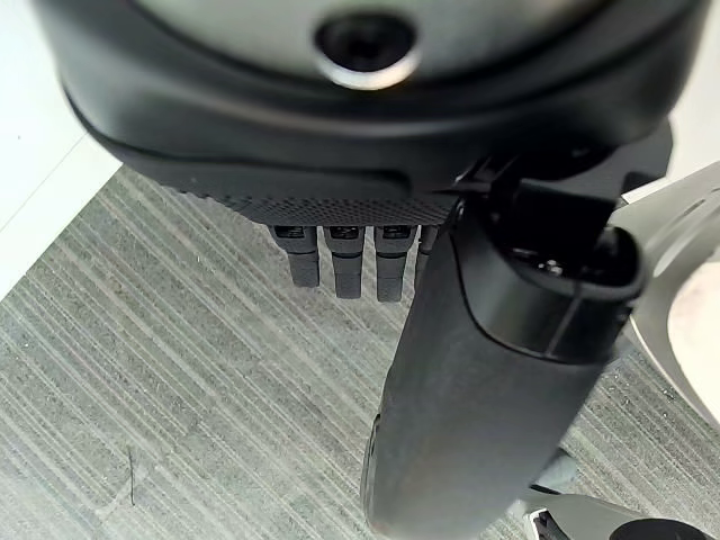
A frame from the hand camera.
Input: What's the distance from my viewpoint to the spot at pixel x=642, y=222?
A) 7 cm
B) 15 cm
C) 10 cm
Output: B
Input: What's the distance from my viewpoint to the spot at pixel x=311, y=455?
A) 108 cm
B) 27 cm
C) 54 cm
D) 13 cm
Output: C
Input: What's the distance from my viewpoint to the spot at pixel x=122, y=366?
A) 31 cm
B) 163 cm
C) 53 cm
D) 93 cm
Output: C
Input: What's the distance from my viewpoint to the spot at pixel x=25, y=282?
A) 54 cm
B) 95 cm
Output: A
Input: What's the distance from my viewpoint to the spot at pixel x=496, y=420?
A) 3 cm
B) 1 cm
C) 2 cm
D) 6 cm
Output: D
